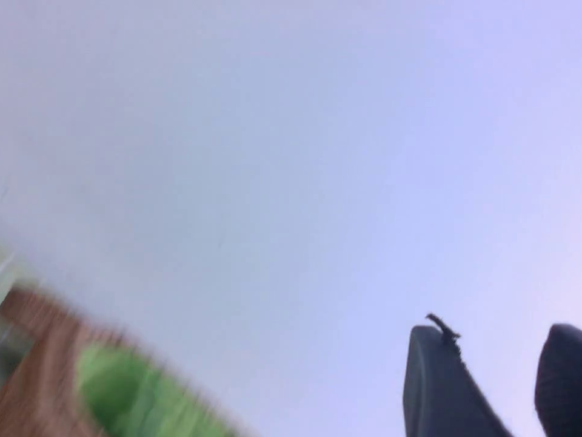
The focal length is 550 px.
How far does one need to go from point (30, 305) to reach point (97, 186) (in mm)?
261

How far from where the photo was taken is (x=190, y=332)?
763mm

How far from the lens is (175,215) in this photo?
71.6 centimetres

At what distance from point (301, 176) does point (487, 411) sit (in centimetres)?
59.8

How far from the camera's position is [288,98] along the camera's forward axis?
0.639 meters

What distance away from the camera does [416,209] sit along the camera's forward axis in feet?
2.233

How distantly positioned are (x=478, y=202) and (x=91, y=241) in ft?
1.633

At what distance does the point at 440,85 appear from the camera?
63.1 centimetres

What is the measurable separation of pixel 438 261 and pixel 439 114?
0.614ft

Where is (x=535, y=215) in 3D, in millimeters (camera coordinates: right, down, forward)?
(301, -4, 684)

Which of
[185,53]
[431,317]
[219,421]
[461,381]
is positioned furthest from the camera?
[431,317]

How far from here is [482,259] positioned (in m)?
0.702

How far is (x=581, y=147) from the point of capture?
2.158 ft

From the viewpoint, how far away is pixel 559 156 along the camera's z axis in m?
0.661

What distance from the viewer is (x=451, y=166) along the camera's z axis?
0.661 metres

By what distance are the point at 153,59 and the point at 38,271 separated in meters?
0.321

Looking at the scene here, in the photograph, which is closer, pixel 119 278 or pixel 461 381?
pixel 461 381

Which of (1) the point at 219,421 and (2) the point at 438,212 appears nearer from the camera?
(1) the point at 219,421

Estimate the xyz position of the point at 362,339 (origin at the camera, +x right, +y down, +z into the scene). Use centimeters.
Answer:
(9.8, 16.7, 75.3)

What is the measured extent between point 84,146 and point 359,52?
35.8cm

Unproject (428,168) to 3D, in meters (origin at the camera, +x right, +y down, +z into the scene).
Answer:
(0.166, -0.060, 0.663)

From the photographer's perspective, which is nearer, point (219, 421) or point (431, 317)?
point (219, 421)

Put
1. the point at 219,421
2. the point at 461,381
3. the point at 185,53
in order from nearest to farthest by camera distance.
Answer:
1. the point at 461,381
2. the point at 219,421
3. the point at 185,53
